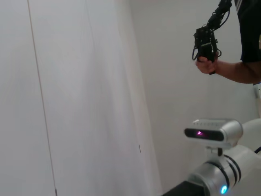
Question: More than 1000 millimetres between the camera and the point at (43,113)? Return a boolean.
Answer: false

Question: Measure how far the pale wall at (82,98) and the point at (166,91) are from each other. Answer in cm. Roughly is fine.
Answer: The Euclidean distance from the pale wall at (82,98) to the point at (166,91) measures 87 centimetres.

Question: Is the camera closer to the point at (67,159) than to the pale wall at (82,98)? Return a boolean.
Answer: true

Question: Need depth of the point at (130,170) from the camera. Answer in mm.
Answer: Along the camera's viewing axis, the point at (130,170) is 1080 millimetres out.

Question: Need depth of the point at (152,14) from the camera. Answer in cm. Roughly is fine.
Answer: The depth of the point at (152,14) is 159 centimetres.

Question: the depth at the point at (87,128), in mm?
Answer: From the viewpoint of this photo, the point at (87,128) is 783 millimetres away.

